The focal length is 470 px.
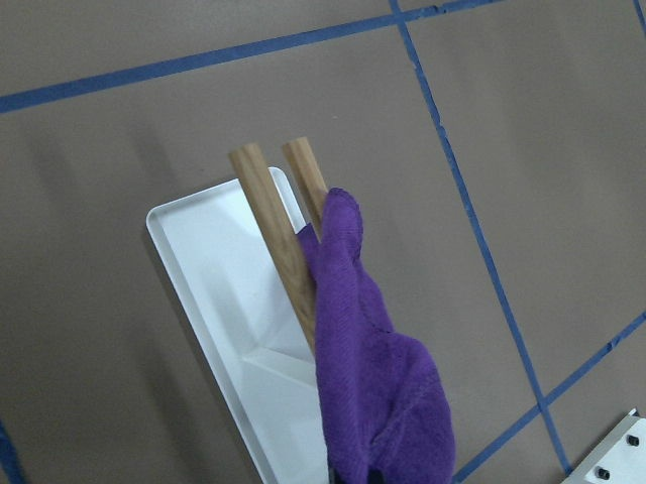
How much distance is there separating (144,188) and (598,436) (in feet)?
1.717

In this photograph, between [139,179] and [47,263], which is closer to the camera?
[47,263]

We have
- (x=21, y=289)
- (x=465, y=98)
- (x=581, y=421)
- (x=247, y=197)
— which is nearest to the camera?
(x=247, y=197)

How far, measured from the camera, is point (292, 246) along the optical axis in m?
0.225

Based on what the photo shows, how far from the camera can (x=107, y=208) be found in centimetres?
31.3

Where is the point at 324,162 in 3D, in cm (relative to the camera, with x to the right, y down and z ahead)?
(0.1, -6.8, 38.8)

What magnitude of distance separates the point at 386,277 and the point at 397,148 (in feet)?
0.383

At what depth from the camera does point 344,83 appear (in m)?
0.403

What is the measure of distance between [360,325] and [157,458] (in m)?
0.204

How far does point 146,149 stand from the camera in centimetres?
32.7

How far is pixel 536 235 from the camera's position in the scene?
491mm

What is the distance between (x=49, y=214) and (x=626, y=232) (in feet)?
1.956

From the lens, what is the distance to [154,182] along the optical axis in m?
0.328

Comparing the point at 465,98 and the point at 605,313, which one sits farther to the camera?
the point at 605,313

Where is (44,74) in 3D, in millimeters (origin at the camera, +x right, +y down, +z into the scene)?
(-180, -111, 302)

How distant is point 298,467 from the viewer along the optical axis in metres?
0.353

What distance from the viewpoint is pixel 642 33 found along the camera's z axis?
0.610 meters

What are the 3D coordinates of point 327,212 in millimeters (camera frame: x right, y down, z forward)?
(2, -15, 210)

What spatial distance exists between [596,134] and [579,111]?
0.036m

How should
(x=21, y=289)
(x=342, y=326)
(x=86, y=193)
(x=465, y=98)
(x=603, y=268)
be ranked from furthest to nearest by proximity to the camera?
1. (x=603, y=268)
2. (x=465, y=98)
3. (x=86, y=193)
4. (x=21, y=289)
5. (x=342, y=326)

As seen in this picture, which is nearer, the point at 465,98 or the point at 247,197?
the point at 247,197

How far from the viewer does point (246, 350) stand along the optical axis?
34.4 centimetres

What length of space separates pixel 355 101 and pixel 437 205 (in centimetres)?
12.1
